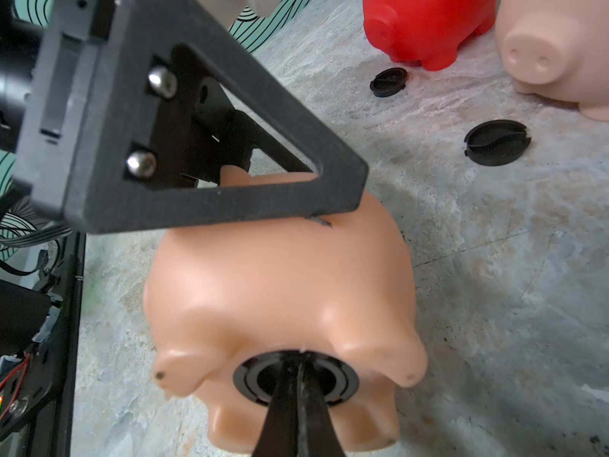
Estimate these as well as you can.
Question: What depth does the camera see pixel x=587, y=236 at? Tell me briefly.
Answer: The depth of pixel x=587, y=236 is 0.137 meters.

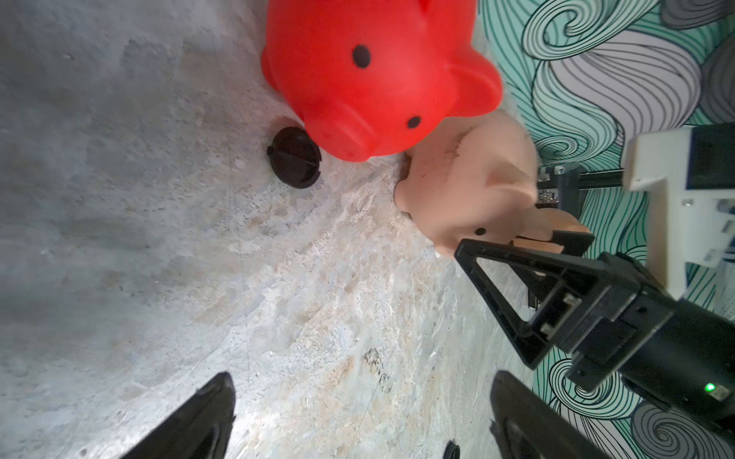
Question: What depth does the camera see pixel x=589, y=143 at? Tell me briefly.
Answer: The depth of pixel x=589, y=143 is 0.602 meters.

